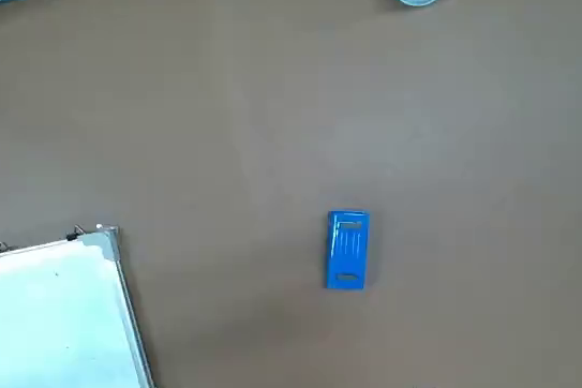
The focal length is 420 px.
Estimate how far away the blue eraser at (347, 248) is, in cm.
58.7
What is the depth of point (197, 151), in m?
0.590
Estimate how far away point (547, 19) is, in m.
0.564
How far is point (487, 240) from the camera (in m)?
0.604
